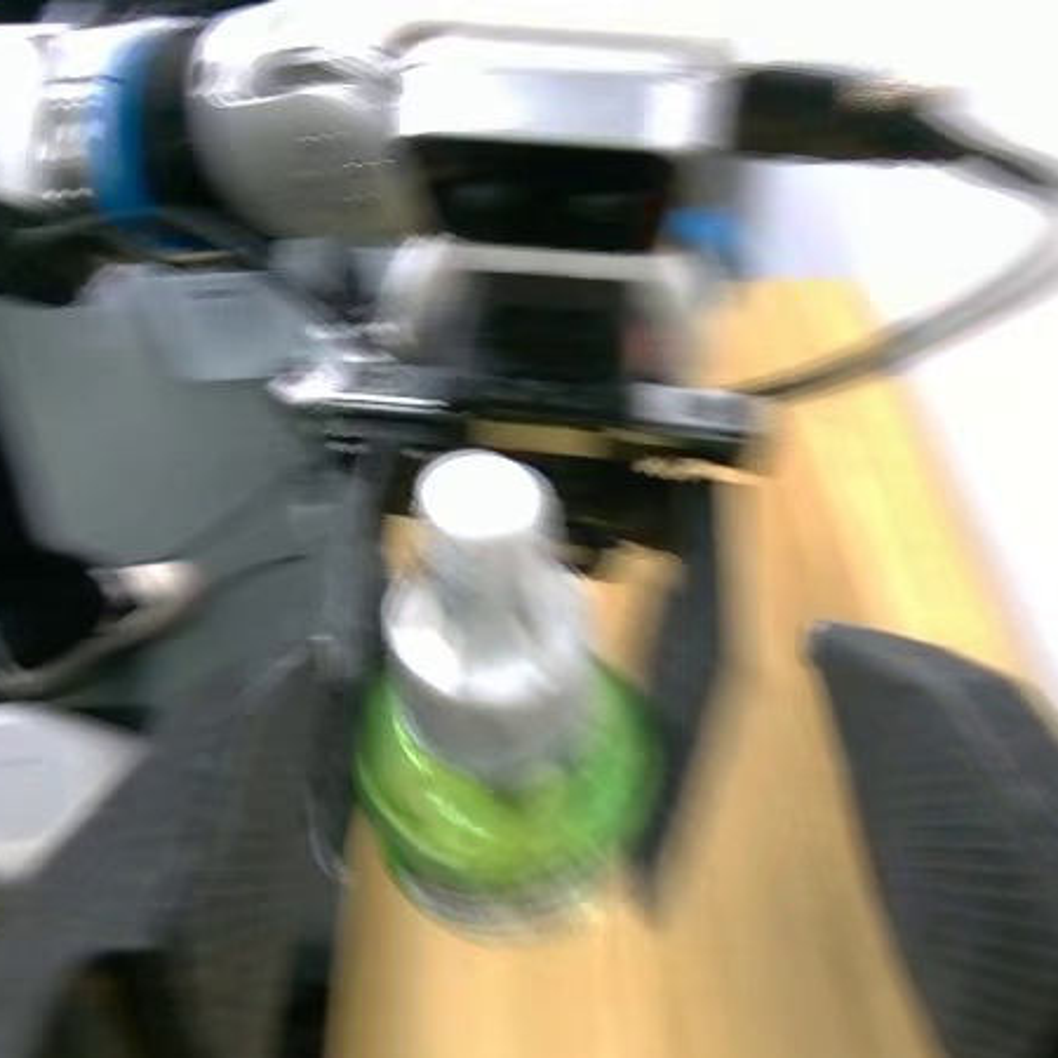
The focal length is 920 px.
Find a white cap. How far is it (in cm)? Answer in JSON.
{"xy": [485, 624], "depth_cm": 11.3}
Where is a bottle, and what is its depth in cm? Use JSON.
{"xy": [506, 753], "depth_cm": 12.2}
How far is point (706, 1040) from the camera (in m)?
0.292
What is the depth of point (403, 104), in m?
0.131
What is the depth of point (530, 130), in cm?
13.0
